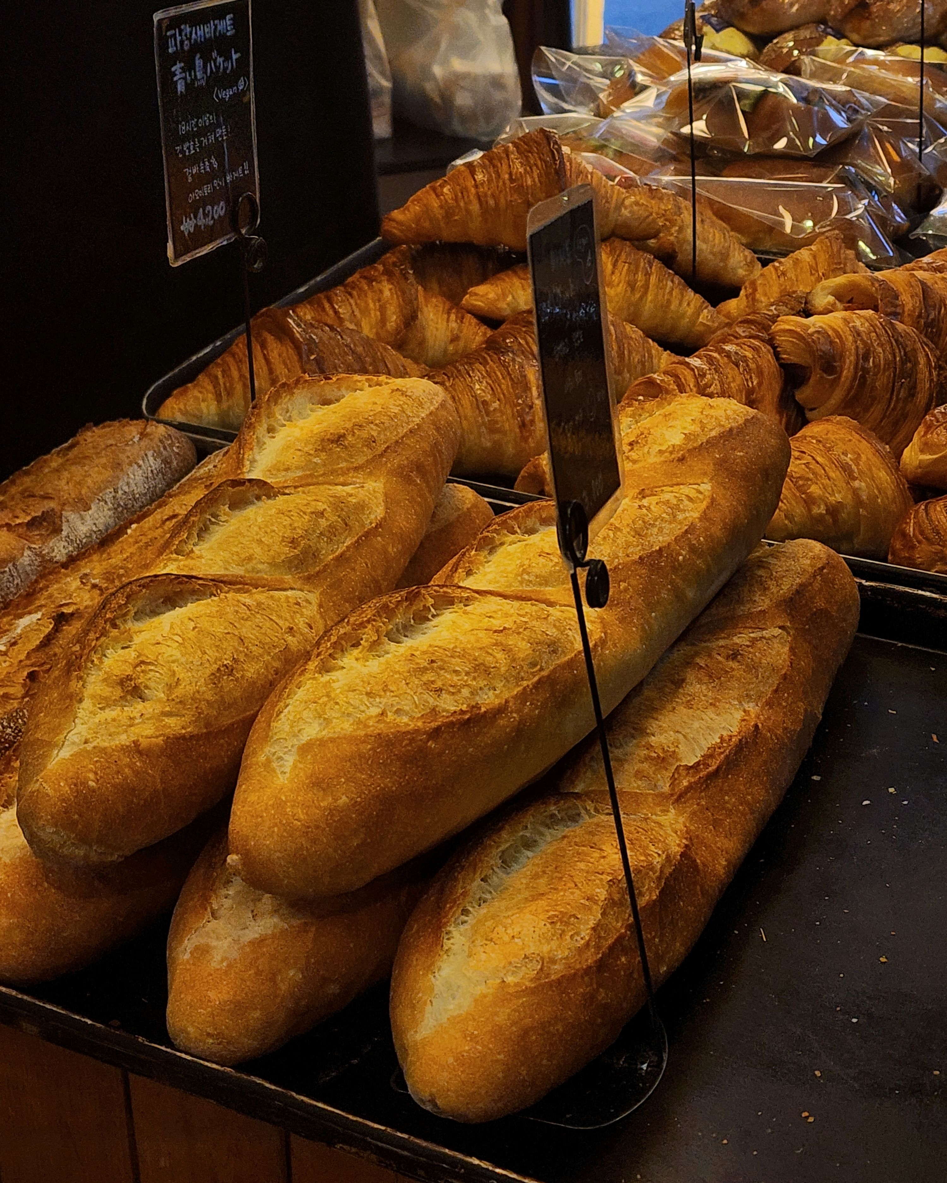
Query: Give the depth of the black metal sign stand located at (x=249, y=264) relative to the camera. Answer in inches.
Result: approximately 38.8in
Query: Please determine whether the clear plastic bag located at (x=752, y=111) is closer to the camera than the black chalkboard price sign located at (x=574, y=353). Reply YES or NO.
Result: NO
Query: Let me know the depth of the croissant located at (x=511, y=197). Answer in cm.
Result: approximately 120.4cm
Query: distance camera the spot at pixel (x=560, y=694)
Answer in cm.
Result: approximately 74.8cm
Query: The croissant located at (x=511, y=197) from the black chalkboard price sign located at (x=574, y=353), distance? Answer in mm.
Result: approximately 529mm
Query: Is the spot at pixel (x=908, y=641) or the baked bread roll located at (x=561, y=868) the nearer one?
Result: the baked bread roll located at (x=561, y=868)
